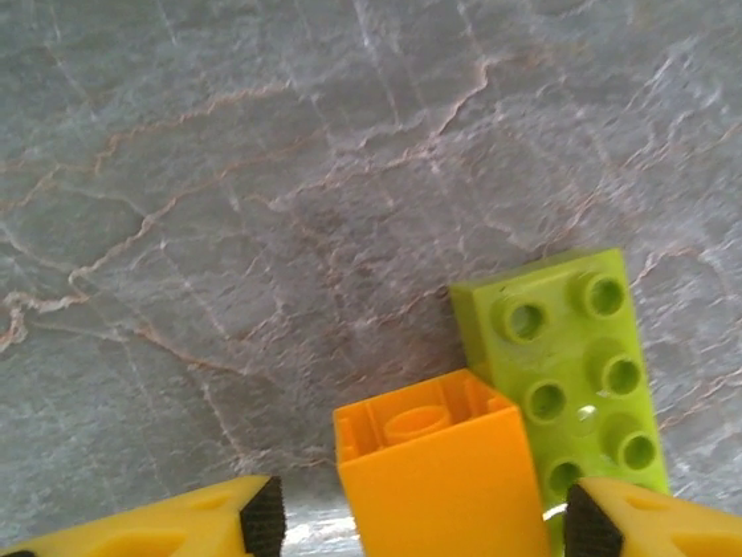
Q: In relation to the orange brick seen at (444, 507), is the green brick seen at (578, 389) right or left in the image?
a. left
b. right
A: b
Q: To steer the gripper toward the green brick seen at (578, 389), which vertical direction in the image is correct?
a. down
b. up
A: b
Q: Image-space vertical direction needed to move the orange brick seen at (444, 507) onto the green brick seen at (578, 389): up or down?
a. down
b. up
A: b
